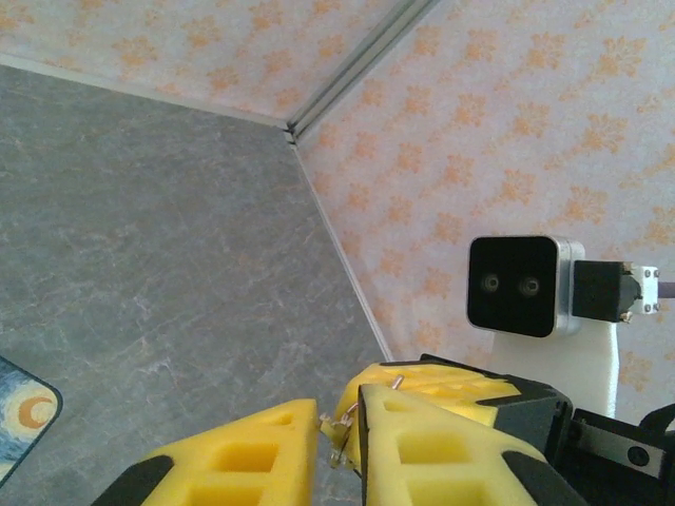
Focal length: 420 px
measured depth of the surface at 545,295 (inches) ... 7
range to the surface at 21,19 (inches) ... 18
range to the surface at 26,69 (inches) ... 19
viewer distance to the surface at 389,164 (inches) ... 29
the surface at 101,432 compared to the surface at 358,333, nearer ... surface at 101,432
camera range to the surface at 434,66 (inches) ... 26
